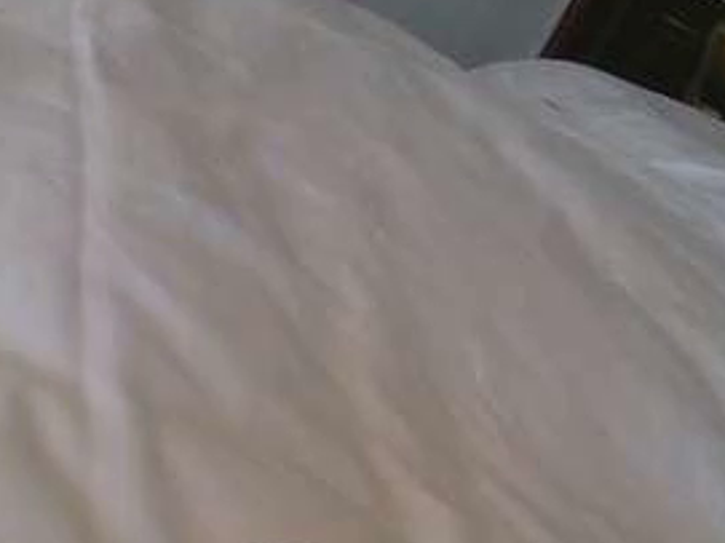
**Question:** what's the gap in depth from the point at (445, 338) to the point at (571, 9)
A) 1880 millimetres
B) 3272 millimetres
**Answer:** B)

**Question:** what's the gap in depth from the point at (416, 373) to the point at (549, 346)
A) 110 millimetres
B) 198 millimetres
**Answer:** A)

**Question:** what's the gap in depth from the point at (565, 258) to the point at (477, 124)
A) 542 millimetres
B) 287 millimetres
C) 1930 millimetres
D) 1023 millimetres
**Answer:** B)

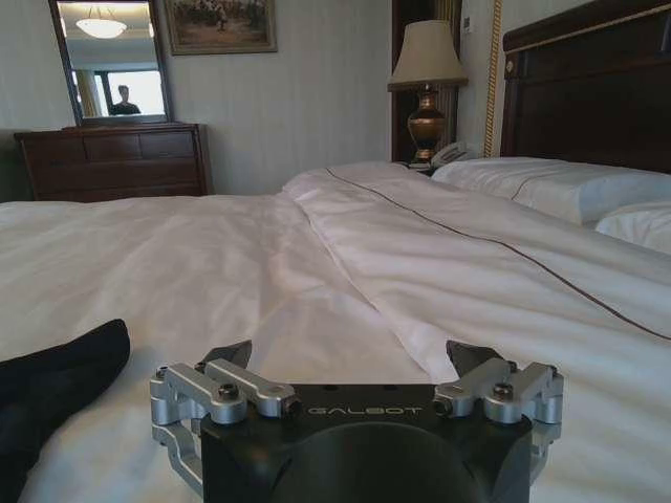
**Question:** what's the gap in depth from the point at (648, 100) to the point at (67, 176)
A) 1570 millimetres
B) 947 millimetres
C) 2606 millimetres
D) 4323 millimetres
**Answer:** A)

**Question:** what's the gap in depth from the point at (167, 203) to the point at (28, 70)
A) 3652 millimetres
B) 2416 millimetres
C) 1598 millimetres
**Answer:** C)

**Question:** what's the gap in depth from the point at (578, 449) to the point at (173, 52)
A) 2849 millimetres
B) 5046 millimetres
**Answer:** A)

